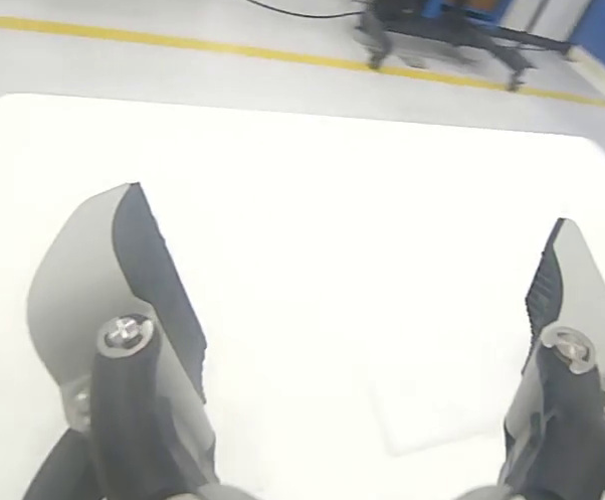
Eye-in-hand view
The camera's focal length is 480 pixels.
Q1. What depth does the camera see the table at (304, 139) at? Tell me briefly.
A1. The table at (304, 139) sits about 63 cm away.

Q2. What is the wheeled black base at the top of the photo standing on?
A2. The wheeled black base is standing on the floor, by the yellow line.

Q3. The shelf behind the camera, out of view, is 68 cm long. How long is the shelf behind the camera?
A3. The shelf behind the camera is 68 cm long.

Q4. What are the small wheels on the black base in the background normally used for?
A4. Rolling it across the floor

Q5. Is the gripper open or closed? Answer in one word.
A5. Open

